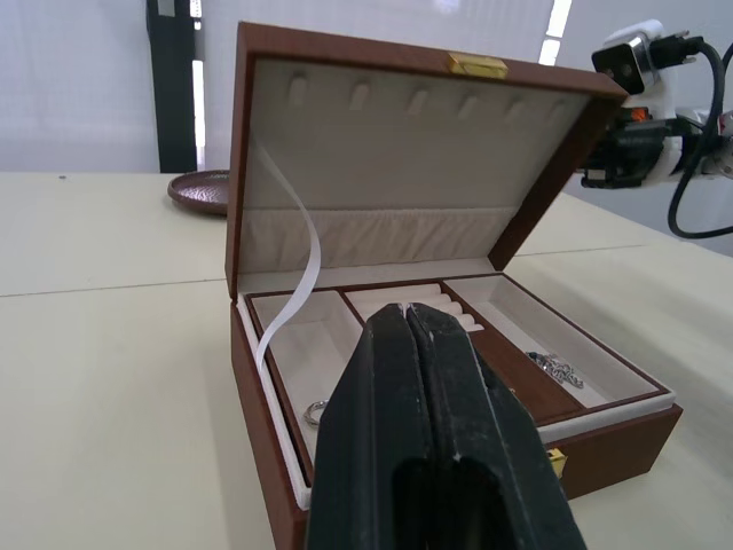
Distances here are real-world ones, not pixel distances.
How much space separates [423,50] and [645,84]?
0.665 feet

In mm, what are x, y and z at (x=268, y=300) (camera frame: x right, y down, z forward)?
(-64, 18, 297)

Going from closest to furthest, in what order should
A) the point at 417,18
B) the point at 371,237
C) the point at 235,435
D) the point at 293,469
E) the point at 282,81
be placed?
the point at 293,469, the point at 282,81, the point at 235,435, the point at 371,237, the point at 417,18

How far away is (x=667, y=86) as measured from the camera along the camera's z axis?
33.0cm

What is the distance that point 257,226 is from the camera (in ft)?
0.95

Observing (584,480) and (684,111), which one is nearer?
(584,480)

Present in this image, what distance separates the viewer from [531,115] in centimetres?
28.7

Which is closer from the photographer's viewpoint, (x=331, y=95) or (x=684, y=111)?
(x=331, y=95)

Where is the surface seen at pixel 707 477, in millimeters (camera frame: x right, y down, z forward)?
(211, 127, 275)

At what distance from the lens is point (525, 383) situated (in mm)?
245

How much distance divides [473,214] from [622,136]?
0.12 m

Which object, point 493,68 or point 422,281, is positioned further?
point 422,281

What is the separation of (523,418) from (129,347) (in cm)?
32.4

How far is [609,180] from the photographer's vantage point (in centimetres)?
34.9

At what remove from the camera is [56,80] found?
0.68 metres

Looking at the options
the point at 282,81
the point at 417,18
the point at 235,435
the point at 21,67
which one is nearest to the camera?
the point at 282,81

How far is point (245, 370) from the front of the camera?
0.26 meters

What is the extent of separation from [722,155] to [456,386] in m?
0.39

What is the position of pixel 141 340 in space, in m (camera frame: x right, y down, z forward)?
(-0.166, 0.050, 0.331)

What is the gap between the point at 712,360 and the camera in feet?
1.31

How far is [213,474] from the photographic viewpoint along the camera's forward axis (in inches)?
9.38

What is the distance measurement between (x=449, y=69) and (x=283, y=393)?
179mm

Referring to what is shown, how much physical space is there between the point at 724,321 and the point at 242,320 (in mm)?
497
